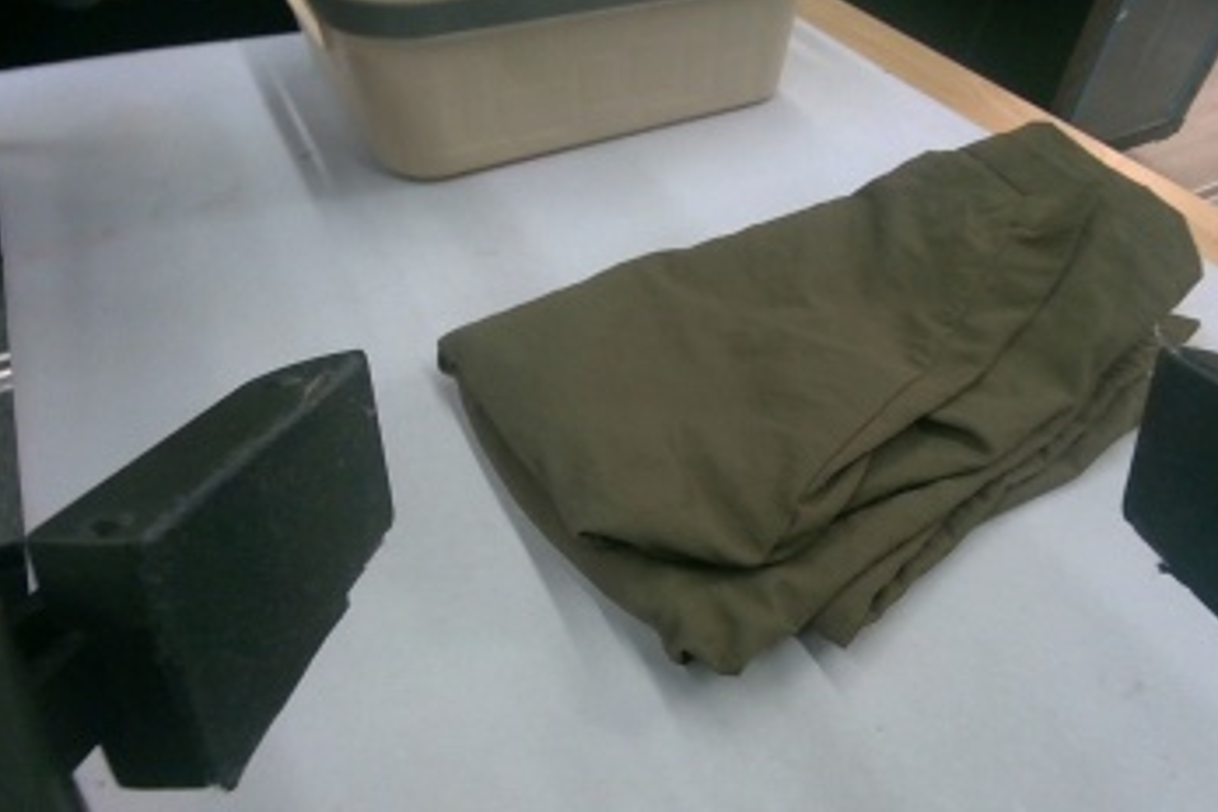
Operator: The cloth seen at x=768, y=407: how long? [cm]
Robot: 26.3 centimetres.
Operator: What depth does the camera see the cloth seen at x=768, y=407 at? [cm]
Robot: Depth: 26.0 centimetres.
